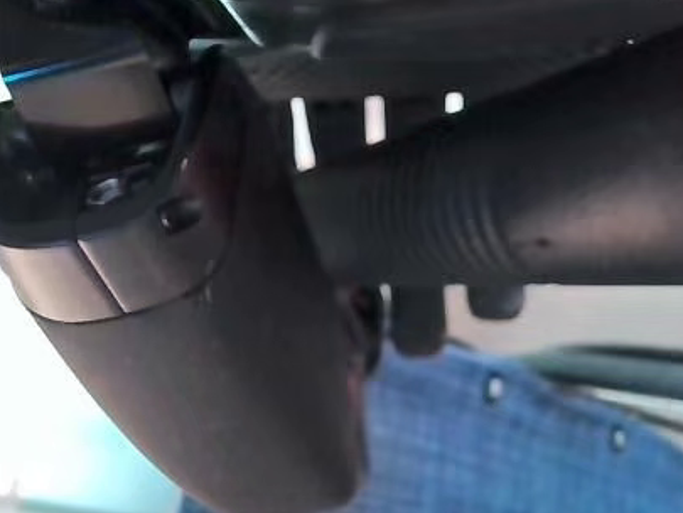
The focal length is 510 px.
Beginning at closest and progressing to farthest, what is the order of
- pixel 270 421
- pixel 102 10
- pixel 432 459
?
pixel 102 10 → pixel 270 421 → pixel 432 459

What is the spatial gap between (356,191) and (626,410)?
288mm

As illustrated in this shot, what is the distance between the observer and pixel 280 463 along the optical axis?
0.083 m

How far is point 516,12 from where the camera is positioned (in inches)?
2.12

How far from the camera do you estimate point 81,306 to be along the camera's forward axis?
2.41 inches

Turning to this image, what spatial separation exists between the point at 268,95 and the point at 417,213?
0.032 metres

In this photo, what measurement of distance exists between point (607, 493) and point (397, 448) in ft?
0.506

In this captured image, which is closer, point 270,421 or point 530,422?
point 270,421

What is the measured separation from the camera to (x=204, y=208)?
59 mm

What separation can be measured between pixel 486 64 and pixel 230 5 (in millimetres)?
36

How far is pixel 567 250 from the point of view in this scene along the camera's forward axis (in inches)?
2.42

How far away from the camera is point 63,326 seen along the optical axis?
2.51 inches

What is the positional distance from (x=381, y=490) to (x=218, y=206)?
0.166 meters

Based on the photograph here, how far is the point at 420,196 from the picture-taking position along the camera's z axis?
0.226 ft

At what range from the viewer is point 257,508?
8.9 cm

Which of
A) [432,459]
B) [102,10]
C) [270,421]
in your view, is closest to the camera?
[102,10]

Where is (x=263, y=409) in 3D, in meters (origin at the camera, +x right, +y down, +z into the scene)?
(-0.012, 0.023, 0.076)

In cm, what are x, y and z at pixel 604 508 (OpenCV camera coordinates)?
(14.3, 13.7, 27.4)

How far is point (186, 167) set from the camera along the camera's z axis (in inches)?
2.24

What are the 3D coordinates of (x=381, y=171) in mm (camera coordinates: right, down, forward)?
(6, -12, 73)

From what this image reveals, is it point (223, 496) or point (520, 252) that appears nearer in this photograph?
point (520, 252)

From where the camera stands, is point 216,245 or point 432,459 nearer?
point 216,245

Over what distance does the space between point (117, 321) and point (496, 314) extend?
0.107m
